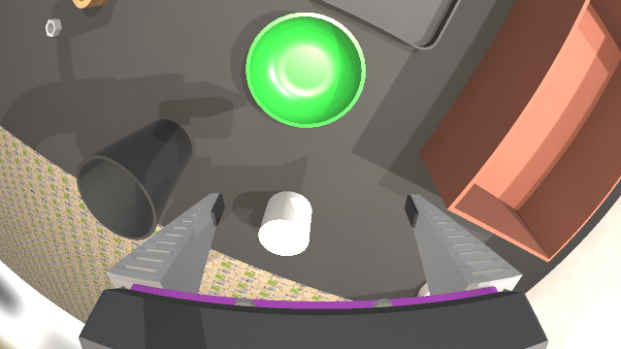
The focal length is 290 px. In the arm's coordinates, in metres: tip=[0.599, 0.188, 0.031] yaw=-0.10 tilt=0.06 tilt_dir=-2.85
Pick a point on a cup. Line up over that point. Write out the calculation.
Cup: at (148, 166)
Going straight down, the gripper lands at: (322, 110)
Error right in the picture ≈ -0.130 m
Error up in the picture ≈ -0.020 m
Picture right, in the arm's axes = (cos(yaw), sin(yaw)) = (cos(-0.10), sin(-0.10)) = (0.995, -0.100)
Picture up, in the arm's axes = (-sin(yaw), cos(yaw)) = (0.100, 0.995)
Move = error right × picture right + error up × picture up = -0.130 × (0.995, -0.100) + (-0.020) × (0.100, 0.995) = (-0.131, -0.007) m
Goal = tip + move = (0.599, 0.188) + (-0.131, -0.007) = (0.468, 0.181) m
Length of the move = √((-0.131)² + (-0.007)²) = 0.131 m
Lined up already (within 0.02 m)? 0.131 ≥ 0.02, so no
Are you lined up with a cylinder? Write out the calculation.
Cylinder: at (286, 224)
Going straight down, the gripper lands at: (322, 110)
Error right in the picture ≈ -0.030 m
Error up in the picture ≈ -0.099 m
Picture right, in the arm's axes = (cos(yaw), sin(yaw)) = (cos(-0.10), sin(-0.10)) = (0.995, -0.100)
Picture up, in the arm's axes = (-sin(yaw), cos(yaw)) = (0.100, 0.995)
Move = error right × picture right + error up × picture up = -0.030 × (0.995, -0.100) + (-0.099) × (0.100, 0.995) = (-0.040, -0.096) m
Goal = tip + move = (0.599, 0.188) + (-0.040, -0.096) = (0.559, 0.092) m
Length of the move = √((-0.040)² + (-0.096)²) = 0.104 m
Lined up (within 0.02 m)? 0.104 ≥ 0.02, so no
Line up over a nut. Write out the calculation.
Nut: at (53, 27)
Going straight down, the gripper lands at: (322, 110)
Error right in the picture ≈ -0.294 m
Error up in the picture ≈ 0.113 m
Picture right, in the arm's axes = (cos(yaw), sin(yaw)) = (cos(-0.10), sin(-0.10)) = (0.995, -0.100)
Picture up, in the arm's axes = (-sin(yaw), cos(yaw)) = (0.100, 0.995)
Move = error right × picture right + error up × picture up = -0.294 × (0.995, -0.100) + 0.113 × (0.100, 0.995) = (-0.281, 0.142) m
Goal = tip + move = (0.599, 0.188) + (-0.281, 0.142) = (0.318, 0.330) m
Length of the move = √((-0.281)² + 0.142²) = 0.315 m
Lined up already (within 0.02 m)? 0.315 ≥ 0.02, so no
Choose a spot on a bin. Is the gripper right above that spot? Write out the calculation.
Bin: at (551, 137)
Going straight down, the gripper lands at: (322, 110)
Error right in the picture ≈ 0.254 m
Error up in the picture ≈ -0.011 m
Picture right, in the arm's axes = (cos(yaw), sin(yaw)) = (cos(-0.10), sin(-0.10)) = (0.995, -0.100)
Picture up, in the arm's axes = (-sin(yaw), cos(yaw)) = (0.100, 0.995)
Move = error right × picture right + error up × picture up = 0.254 × (0.995, -0.100) + (-0.011) × (0.100, 0.995) = (0.252, -0.036) m
Goal = tip + move = (0.599, 0.188) + (0.252, -0.036) = (0.851, 0.152) m
Length of the move = √(0.252² + (-0.036)²) = 0.255 m
Lined up (within 0.02 m)? 0.255 ≥ 0.02, so no
